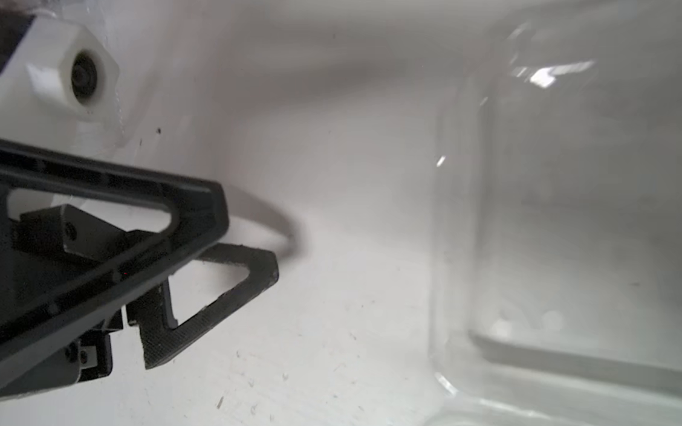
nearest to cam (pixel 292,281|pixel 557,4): Pixel 557,4
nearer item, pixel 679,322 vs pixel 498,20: Pixel 679,322
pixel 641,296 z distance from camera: 13.8 cm
